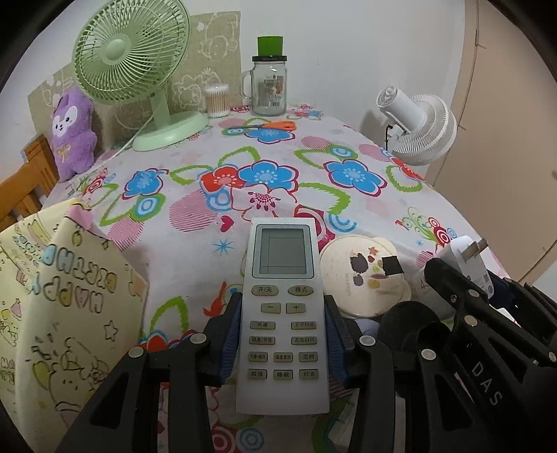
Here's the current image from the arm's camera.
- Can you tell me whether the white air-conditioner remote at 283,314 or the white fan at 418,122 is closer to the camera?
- The white air-conditioner remote
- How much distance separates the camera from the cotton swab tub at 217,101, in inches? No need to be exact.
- About 15 inches
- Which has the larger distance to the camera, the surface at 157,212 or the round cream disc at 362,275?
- The surface at 157,212
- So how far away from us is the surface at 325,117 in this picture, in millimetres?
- About 410 millimetres
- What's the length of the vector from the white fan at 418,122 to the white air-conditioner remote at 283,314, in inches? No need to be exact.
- About 28 inches
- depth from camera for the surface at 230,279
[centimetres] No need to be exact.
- About 16 centimetres
